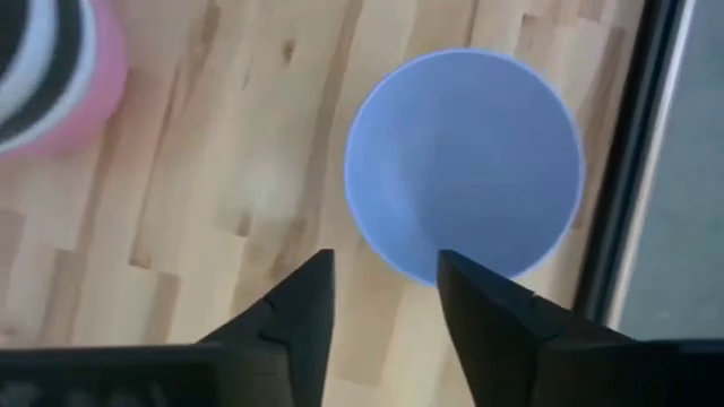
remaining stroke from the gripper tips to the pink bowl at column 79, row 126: 14.7 centimetres
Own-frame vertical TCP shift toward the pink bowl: up
